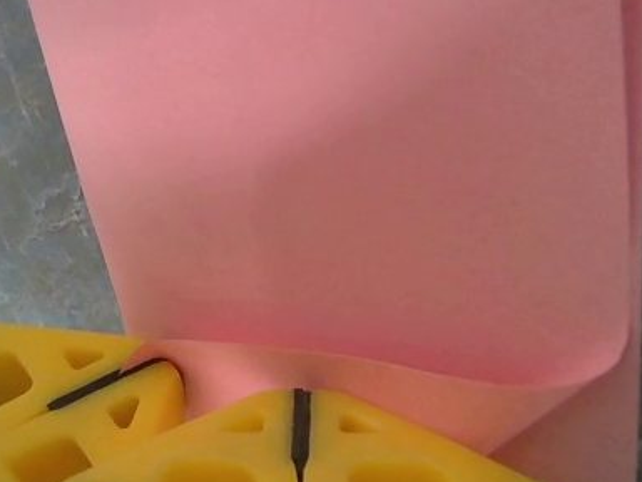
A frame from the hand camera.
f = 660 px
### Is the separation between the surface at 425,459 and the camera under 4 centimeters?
Nope

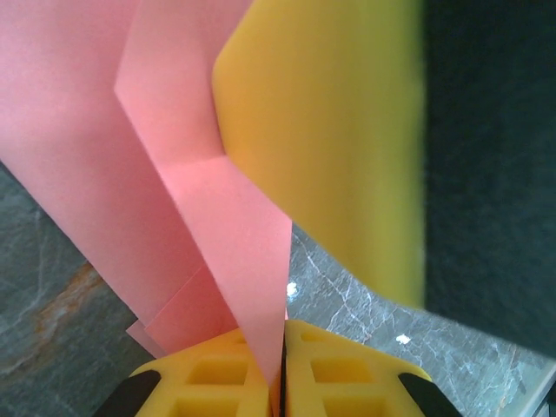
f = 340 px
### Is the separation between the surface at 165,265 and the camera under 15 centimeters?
Yep

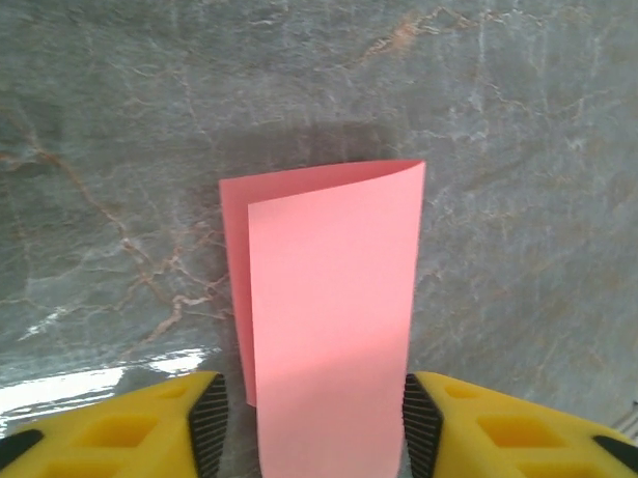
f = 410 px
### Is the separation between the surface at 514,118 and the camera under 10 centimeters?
Nope

